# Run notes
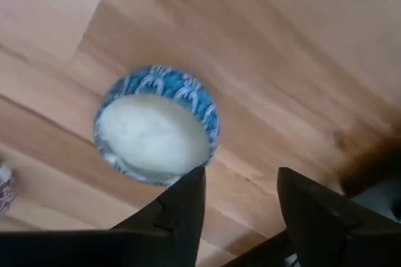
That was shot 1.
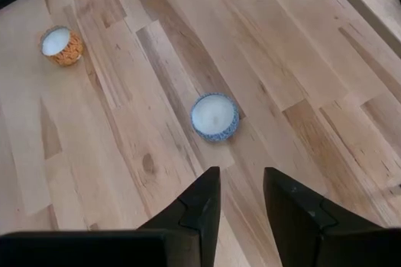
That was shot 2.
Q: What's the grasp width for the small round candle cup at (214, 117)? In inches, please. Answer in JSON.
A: {"value_in": 2.5}
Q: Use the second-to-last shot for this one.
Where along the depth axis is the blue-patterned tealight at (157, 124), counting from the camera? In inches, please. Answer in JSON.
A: {"value_in": 5.0}
